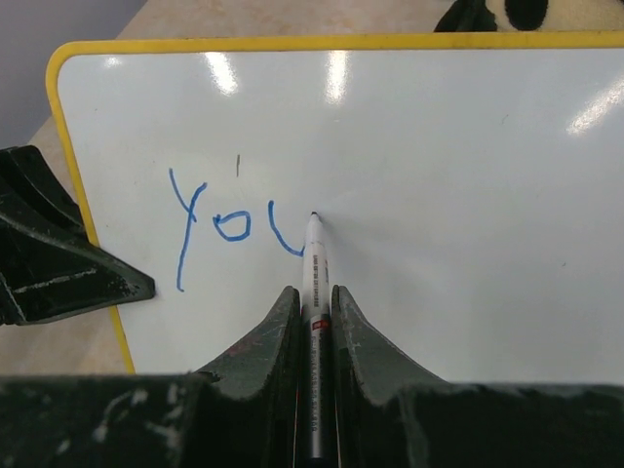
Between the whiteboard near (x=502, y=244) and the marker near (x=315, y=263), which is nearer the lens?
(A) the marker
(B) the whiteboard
A
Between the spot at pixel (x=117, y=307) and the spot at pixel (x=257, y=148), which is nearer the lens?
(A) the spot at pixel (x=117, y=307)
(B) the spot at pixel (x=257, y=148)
B
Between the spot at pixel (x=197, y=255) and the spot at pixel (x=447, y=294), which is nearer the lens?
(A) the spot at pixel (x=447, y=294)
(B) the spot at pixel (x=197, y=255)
A
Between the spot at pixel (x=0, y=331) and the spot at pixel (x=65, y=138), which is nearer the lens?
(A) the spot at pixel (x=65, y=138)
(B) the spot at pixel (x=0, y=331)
A
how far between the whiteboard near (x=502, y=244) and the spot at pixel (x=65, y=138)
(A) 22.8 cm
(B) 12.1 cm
A
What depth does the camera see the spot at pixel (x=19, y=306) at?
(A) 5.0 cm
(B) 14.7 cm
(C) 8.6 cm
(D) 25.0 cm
D
